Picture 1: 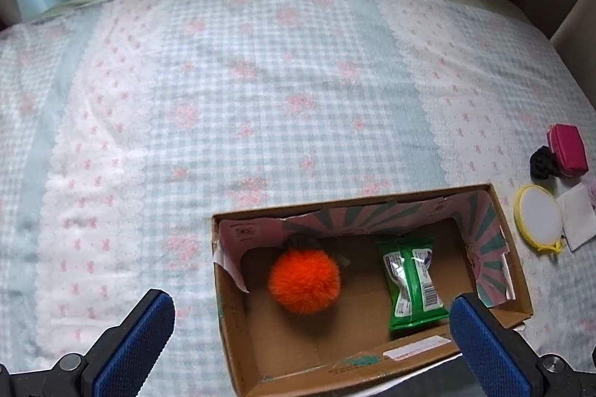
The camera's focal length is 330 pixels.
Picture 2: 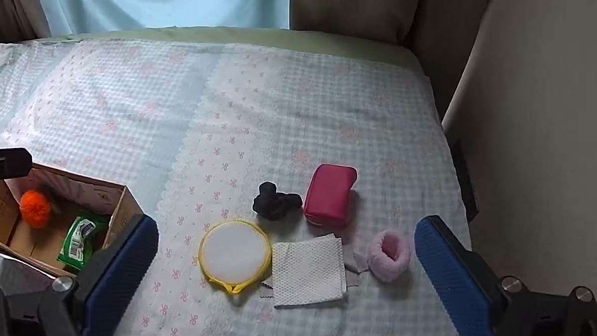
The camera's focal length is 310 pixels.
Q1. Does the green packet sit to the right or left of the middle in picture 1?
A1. right

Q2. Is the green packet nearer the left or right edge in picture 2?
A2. left

